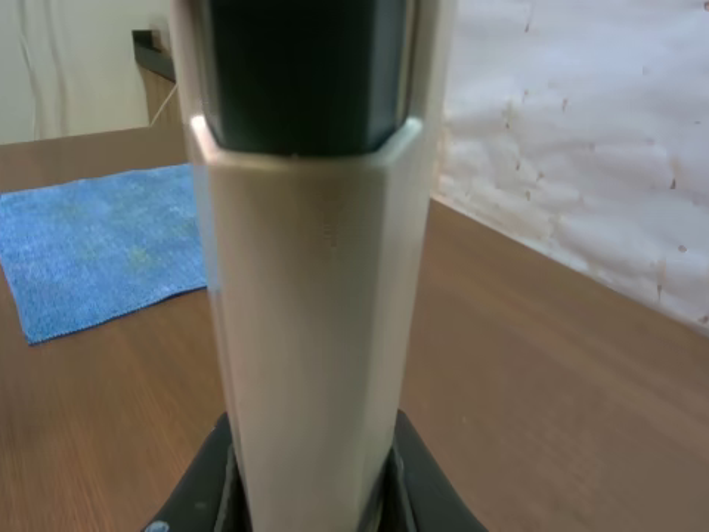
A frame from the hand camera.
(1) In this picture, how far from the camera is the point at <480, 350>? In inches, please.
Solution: 15.8 in
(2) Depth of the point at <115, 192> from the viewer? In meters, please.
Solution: 0.568 m
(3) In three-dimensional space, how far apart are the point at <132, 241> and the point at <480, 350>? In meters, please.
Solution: 0.349 m
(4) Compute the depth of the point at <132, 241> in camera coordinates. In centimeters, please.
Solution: 47.5 cm
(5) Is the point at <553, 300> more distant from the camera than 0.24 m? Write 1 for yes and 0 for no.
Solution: 1
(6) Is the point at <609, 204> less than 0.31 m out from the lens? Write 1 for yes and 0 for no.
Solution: 0
